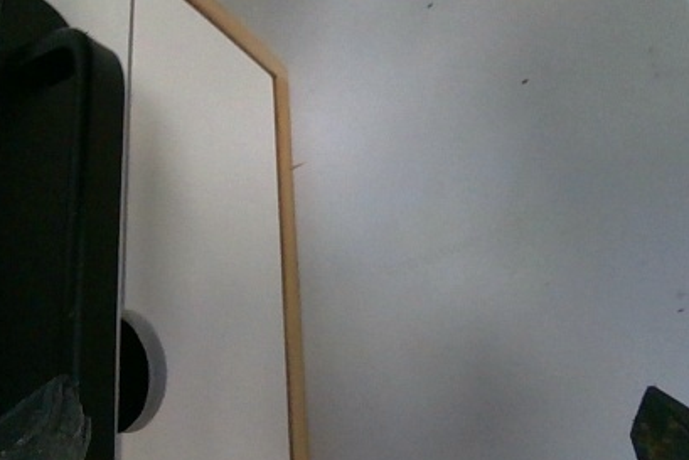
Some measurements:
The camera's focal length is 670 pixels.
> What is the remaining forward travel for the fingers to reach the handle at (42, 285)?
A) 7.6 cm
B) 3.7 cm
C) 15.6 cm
A
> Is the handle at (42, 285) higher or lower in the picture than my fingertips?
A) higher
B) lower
A
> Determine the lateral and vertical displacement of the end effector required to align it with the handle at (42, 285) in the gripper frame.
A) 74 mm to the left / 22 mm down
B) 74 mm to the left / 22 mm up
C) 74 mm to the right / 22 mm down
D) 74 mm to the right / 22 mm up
A
